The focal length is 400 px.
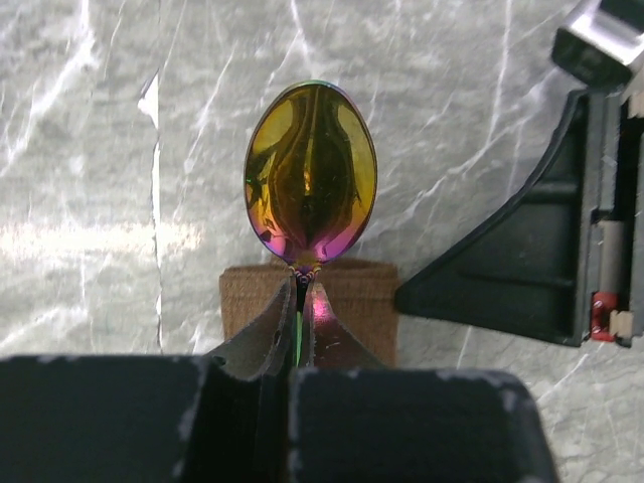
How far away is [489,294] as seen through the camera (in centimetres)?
17.7

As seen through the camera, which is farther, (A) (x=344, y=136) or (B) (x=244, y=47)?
(B) (x=244, y=47)

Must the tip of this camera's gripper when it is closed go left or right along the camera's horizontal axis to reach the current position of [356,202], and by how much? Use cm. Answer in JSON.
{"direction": "right", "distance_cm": 1.8}

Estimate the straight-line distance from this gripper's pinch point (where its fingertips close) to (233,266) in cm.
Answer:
7.2

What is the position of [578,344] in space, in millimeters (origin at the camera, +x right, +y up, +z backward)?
(101, -40, -154)

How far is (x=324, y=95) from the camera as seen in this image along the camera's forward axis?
12.3 cm

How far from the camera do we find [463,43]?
243 millimetres

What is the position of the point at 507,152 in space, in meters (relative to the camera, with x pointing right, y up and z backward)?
(0.117, 0.057, -0.245)

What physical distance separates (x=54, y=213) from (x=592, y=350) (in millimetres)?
322

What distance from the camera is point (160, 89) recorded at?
0.676 ft

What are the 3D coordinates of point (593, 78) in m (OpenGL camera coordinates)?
(0.141, 0.085, -0.201)

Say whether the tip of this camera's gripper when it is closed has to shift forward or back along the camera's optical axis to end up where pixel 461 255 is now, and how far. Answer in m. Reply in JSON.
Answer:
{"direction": "forward", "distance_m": 0.034}

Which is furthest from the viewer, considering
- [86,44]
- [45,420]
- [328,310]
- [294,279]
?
[86,44]

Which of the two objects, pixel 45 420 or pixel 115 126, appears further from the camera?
pixel 115 126

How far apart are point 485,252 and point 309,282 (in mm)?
89

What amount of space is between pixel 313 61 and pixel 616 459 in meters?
0.31

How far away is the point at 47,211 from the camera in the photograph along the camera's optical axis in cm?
19.2

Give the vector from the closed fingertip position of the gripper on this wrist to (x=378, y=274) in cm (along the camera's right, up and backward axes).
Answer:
(3.4, 0.3, -4.1)

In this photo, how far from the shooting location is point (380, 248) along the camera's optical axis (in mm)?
225

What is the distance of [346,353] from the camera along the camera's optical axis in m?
0.08

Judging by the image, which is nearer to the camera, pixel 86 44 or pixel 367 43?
pixel 86 44

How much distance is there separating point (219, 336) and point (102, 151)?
11.2 centimetres

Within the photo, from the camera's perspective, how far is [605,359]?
0.823 feet

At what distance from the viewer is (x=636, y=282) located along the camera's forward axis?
0.14 meters

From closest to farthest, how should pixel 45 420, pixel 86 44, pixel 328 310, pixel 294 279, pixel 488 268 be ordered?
1. pixel 45 420
2. pixel 328 310
3. pixel 294 279
4. pixel 488 268
5. pixel 86 44

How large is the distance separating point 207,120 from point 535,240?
6.75 inches
